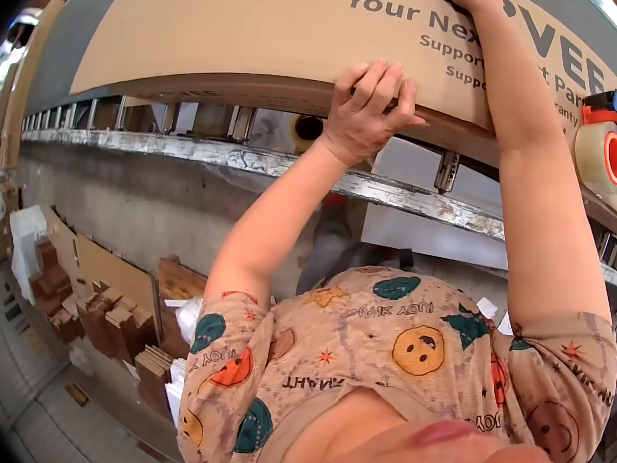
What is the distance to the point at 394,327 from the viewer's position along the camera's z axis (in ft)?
0.651

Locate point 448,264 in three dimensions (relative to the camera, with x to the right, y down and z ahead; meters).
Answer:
(0.754, 0.179, 1.218)

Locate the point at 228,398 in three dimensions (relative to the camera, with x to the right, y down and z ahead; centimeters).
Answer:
(-7.0, 13.4, 16.6)

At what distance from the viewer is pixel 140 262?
160.9cm

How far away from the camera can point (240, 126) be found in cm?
45.1

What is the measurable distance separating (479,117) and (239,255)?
32.4 centimetres

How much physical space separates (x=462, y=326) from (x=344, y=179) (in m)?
0.330

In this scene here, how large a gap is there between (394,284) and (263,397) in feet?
0.565

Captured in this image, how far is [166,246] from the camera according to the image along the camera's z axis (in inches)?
61.04

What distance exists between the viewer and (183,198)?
4.798 ft

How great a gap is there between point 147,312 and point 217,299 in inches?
69.82

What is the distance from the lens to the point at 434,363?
153mm

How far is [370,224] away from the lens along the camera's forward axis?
3.427 feet

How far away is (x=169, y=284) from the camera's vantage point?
4.837ft

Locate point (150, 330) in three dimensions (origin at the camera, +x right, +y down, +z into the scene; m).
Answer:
(-1.279, 0.759, 1.618)

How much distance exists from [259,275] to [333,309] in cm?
10.6

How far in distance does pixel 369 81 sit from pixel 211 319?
0.292 metres

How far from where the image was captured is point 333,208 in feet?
4.012
